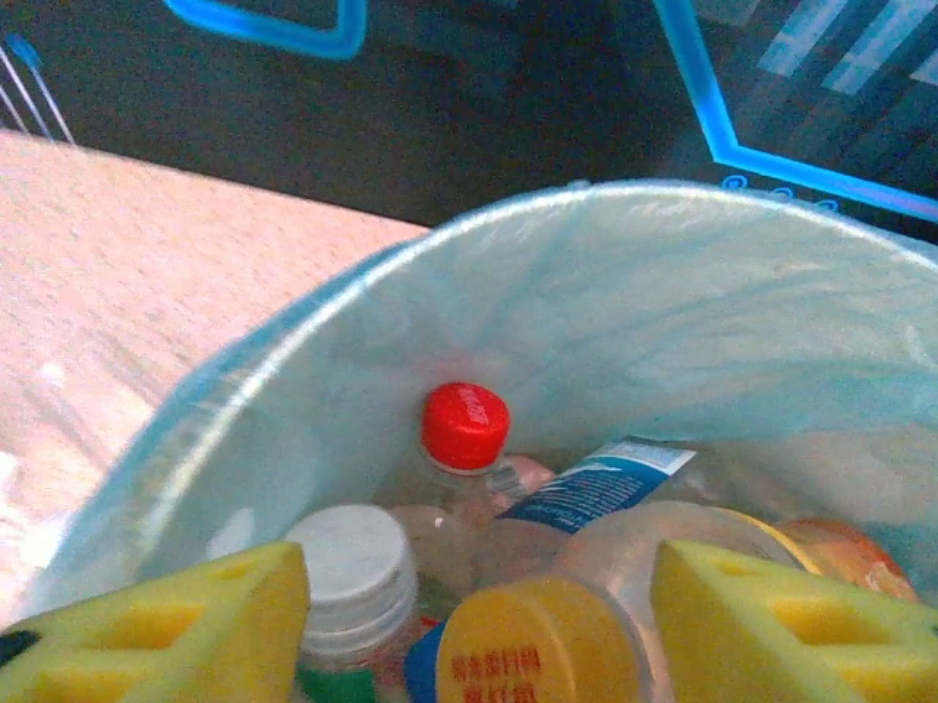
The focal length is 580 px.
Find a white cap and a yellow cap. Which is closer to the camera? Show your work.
White cap: pixel (349, 571), depth ≈ 15.3 cm
Yellow cap: pixel (535, 645), depth ≈ 8.7 cm
Compare the depths: 8.7 < 15.3
Closer to the camera: yellow cap
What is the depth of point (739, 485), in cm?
27.1
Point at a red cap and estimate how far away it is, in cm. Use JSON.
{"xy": [466, 428], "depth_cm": 19.1}
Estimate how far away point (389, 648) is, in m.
0.161
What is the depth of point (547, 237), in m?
0.151
